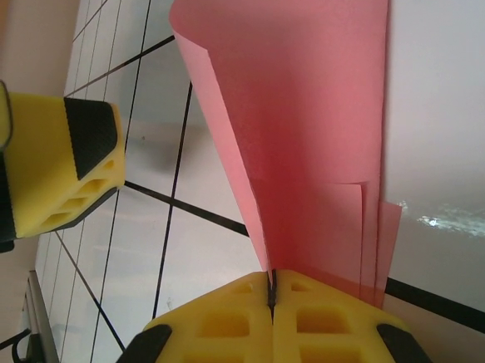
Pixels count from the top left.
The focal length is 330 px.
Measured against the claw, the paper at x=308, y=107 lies right.
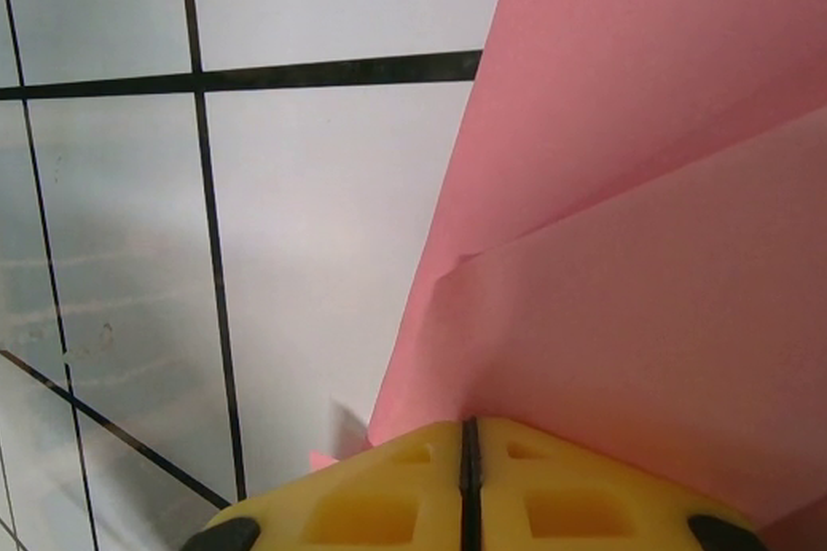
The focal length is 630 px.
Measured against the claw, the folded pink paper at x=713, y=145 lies right.
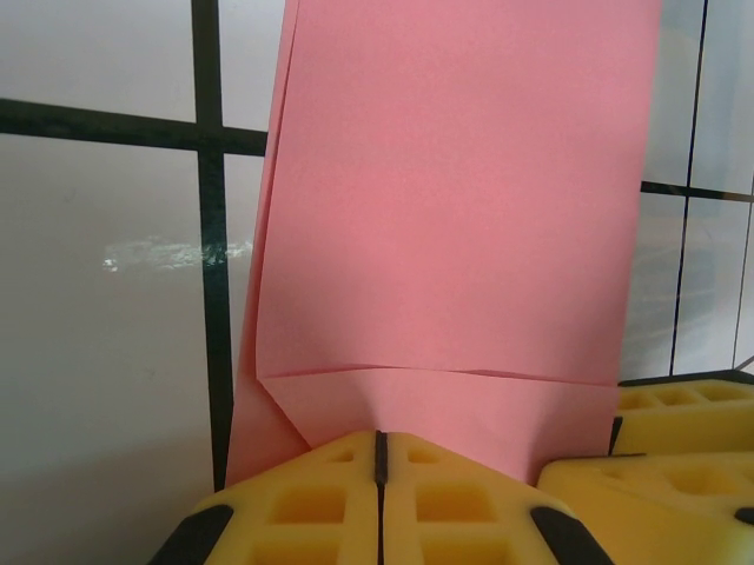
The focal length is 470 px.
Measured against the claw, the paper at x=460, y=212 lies right.
